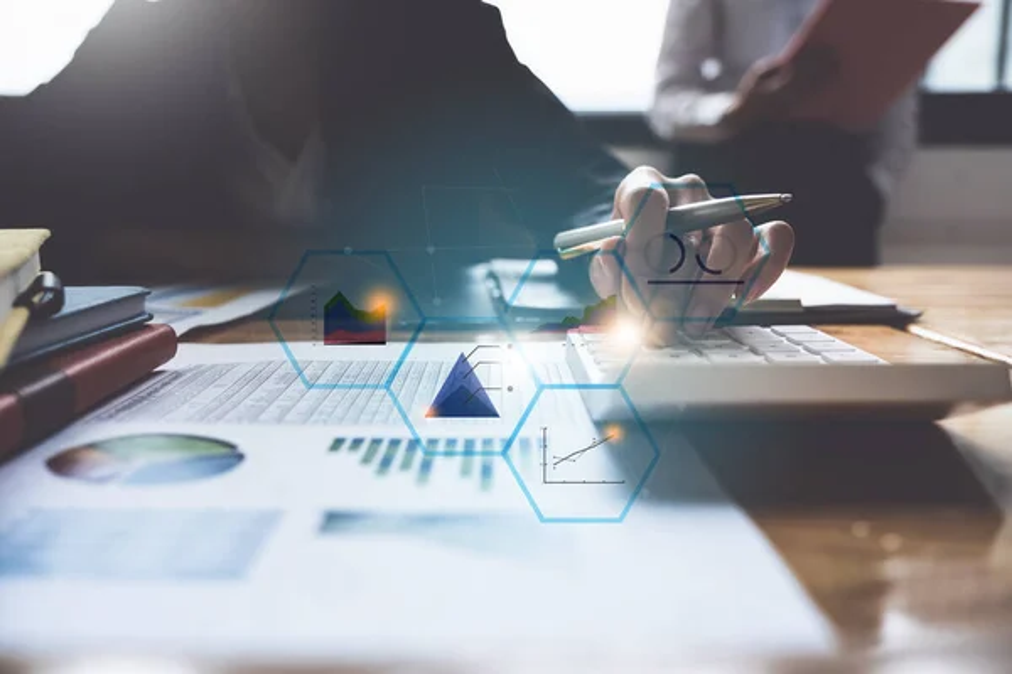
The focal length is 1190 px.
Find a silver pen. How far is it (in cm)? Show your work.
Pixel: (673, 221)
Edges: (555, 245), (791, 197)
Size in the image = √((791 − 555)² + (245 − 197)²) = 241 px
Actual size ≈ 13.3 cm
Distance = focal length × actual size ÷ size in the image = 1190 × 13.3 ÷ 241 = 65.7 cm
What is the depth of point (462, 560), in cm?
45.7
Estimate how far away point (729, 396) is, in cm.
55.0
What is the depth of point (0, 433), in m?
0.522
